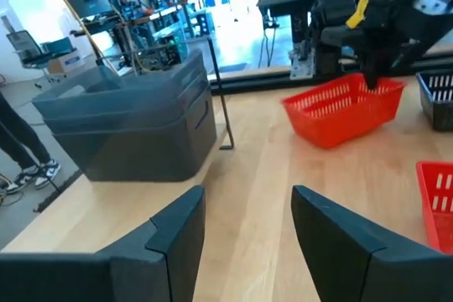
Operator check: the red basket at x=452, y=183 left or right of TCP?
right
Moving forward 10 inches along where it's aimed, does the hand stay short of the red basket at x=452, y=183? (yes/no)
no
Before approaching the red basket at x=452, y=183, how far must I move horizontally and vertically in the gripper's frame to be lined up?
8.1 inches right; 2.3 inches down
